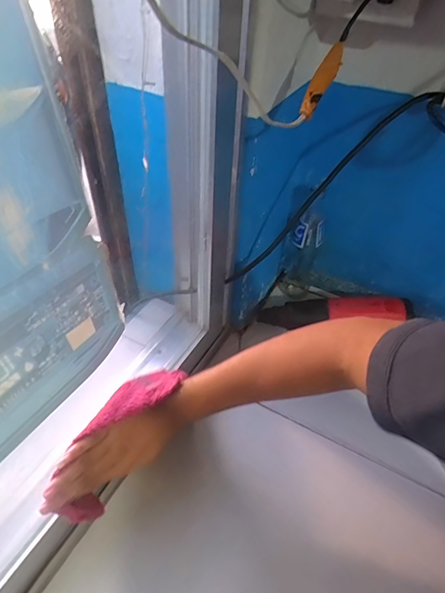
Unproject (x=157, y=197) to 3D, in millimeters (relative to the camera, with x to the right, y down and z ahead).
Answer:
(-102, -155, 636)

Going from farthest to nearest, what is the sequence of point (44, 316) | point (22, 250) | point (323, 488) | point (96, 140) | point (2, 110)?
point (96, 140), point (323, 488), point (44, 316), point (22, 250), point (2, 110)

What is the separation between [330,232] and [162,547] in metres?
0.62

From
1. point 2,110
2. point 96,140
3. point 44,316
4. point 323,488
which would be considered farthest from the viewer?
point 96,140

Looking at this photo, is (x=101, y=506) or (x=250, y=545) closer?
(x=101, y=506)

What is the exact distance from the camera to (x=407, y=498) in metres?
0.58

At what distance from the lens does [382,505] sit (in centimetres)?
57.6

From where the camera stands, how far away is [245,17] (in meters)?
0.41

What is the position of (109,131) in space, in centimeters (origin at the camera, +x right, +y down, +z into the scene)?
(-17.9, -26.1, 64.3)

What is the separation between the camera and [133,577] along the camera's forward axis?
52.6cm

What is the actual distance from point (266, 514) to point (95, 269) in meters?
0.42

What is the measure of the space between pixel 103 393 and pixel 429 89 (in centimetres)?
69.4

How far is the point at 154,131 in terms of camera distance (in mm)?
561

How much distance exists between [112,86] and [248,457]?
570 millimetres

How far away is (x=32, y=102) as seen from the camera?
0.26 m

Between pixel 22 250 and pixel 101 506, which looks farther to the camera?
pixel 101 506

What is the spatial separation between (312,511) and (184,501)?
0.18m

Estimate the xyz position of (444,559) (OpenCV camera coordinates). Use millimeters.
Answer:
(286, 339, 525)

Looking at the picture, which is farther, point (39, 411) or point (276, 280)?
point (276, 280)

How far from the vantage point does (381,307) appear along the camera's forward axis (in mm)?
750

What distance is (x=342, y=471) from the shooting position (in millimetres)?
606

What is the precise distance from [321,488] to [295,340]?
0.31 meters

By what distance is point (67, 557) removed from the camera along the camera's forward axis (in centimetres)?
53.1
